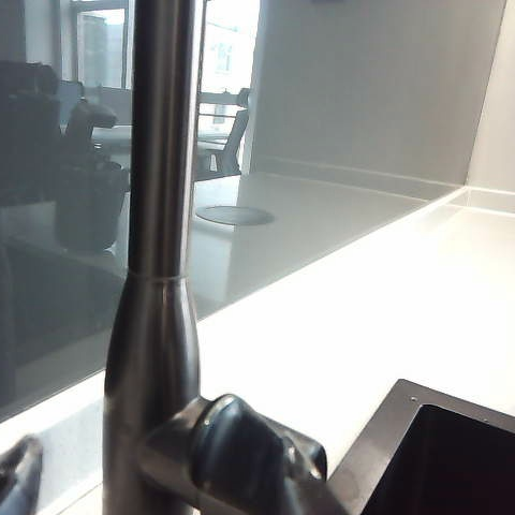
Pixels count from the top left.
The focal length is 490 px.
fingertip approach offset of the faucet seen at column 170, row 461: 6 centimetres
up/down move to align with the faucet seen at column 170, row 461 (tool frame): 7 centimetres down
